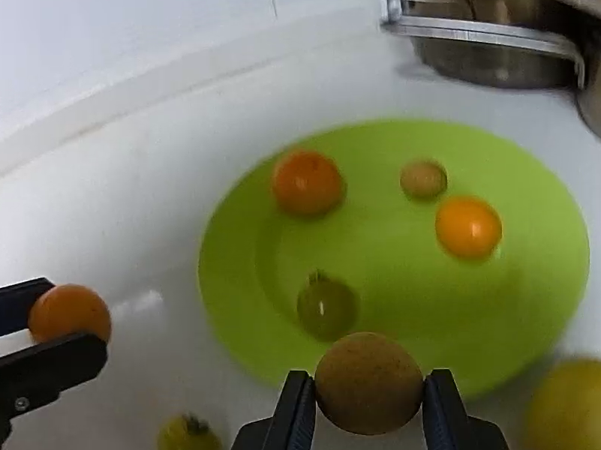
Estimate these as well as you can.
Question: Need the farther of the green plate at column 480, row 319 and the brown fruit at column 368, row 384 from the camera.
Answer: In terms of distance to the camera, between the green plate at column 480, row 319 and the brown fruit at column 368, row 384 the larger belongs to the green plate.

Question: Looking at the picture, what's the actual width of the brown fruit at column 368, row 384, in millimeters?
Answer: A gripper closing on the brown fruit at column 368, row 384 needs an opening of about 27 mm.

